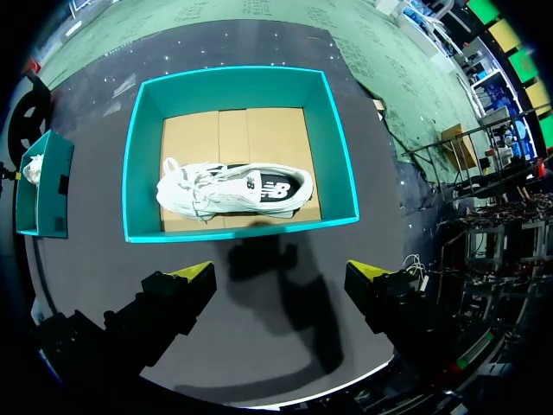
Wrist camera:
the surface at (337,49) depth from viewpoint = 158.9 cm
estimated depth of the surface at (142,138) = 25.6 cm
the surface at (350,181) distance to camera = 27.8 cm
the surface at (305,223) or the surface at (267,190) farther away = the surface at (267,190)
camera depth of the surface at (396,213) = 46.0 cm
